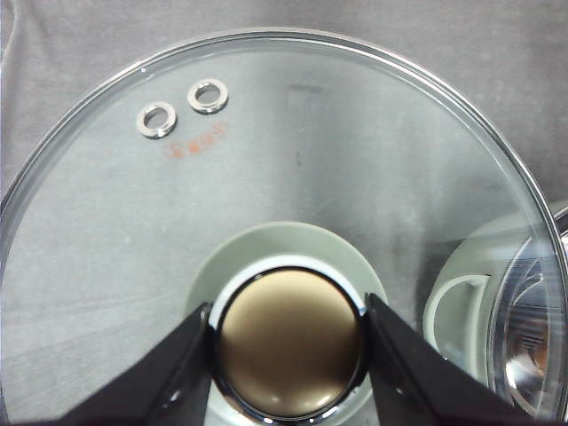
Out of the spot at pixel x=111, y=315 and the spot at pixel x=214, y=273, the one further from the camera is the spot at pixel x=111, y=315.
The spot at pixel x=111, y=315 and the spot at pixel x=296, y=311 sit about 363 mm from each other.
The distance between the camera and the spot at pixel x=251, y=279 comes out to 109 mm.
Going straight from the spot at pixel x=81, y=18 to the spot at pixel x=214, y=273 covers 462 mm.
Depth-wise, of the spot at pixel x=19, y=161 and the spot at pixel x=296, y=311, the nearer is the spot at pixel x=296, y=311.
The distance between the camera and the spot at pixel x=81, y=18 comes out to 459 mm.
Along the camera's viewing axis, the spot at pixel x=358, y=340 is 105 mm out.
